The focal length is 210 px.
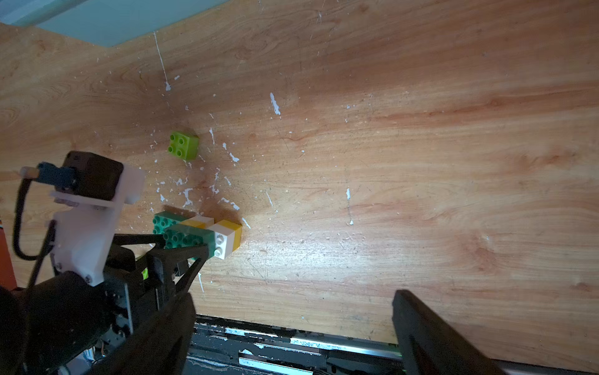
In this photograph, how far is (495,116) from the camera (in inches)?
7.99

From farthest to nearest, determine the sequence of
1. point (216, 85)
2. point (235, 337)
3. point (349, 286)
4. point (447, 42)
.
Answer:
1. point (235, 337)
2. point (216, 85)
3. point (349, 286)
4. point (447, 42)

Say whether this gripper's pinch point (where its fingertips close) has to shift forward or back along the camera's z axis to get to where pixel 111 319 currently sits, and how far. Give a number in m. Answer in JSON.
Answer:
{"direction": "forward", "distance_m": 0.073}

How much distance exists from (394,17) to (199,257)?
315mm

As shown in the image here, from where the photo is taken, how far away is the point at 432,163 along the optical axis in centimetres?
22.4

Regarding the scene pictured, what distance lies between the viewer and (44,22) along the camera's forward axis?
9.68 inches

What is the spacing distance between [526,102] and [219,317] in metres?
0.46

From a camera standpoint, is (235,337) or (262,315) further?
(235,337)

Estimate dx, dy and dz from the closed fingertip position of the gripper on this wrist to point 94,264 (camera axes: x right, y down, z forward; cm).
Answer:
(-14.7, 0.6, 6.0)

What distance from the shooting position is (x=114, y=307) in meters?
0.17

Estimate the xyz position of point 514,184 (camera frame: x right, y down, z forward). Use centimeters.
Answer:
(21.7, 0.1, 20.5)

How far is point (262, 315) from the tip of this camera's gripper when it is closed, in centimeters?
26.1

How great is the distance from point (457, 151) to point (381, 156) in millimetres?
73

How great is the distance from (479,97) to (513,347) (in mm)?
248

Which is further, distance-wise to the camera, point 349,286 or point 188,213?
point 188,213

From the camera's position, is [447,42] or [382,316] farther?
[382,316]

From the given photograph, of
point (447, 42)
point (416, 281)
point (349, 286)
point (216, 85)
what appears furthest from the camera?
point (216, 85)

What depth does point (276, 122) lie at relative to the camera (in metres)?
0.27

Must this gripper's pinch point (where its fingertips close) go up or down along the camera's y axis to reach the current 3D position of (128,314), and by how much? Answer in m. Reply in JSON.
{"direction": "down", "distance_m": 0.045}

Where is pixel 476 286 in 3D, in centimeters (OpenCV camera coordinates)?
(19.8, 10.4, 22.6)

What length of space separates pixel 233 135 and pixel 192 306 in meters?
0.23

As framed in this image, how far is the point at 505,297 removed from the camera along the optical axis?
219 mm

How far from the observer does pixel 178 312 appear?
3.36 inches

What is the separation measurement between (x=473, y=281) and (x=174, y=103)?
43.5cm

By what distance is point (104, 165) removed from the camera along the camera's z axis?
162 millimetres

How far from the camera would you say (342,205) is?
0.26m

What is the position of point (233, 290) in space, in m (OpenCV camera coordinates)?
(-0.093, 0.155, 0.324)
